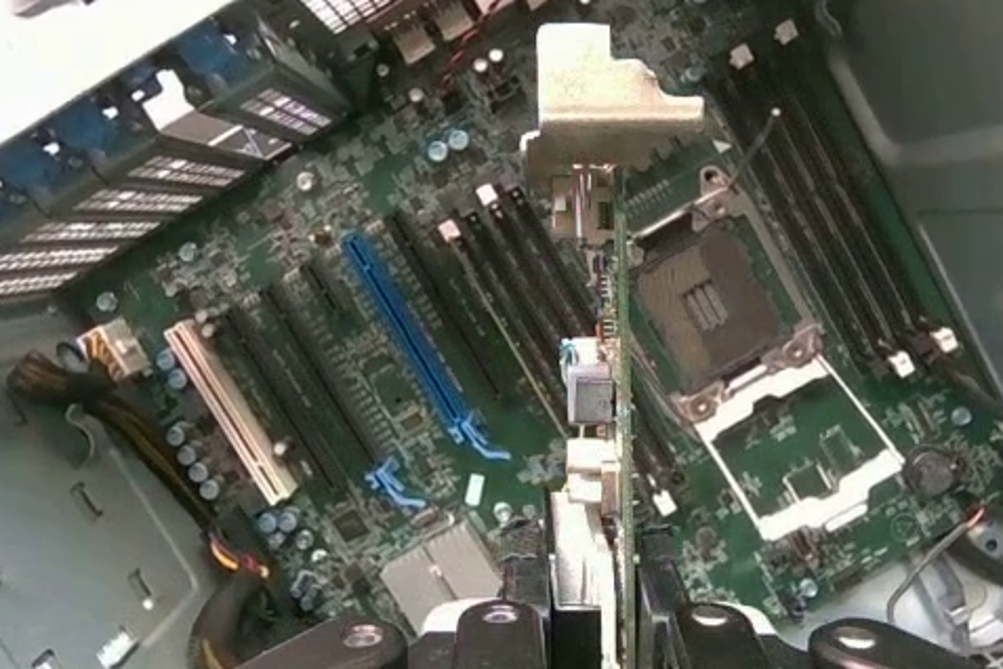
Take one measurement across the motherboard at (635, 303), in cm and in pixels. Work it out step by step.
True size ≈ 30.9 cm
Edges: (260, 546), (866, 154)
Size in the image = √((866 - 260)² + (546 - 154)²) = 722 px
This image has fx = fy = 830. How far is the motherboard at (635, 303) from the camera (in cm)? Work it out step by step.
Distance from the camera = focal length · true size / size in the image = 830 · 30.9 / 722 = 35.5 cm
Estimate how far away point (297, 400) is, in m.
0.35
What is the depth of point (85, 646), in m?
0.26
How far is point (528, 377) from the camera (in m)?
0.32
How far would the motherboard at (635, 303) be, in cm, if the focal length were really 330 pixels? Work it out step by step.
Distance from the camera = focal length · true size / size in the image = 330 · 30.9 / 722 = 14.1 cm
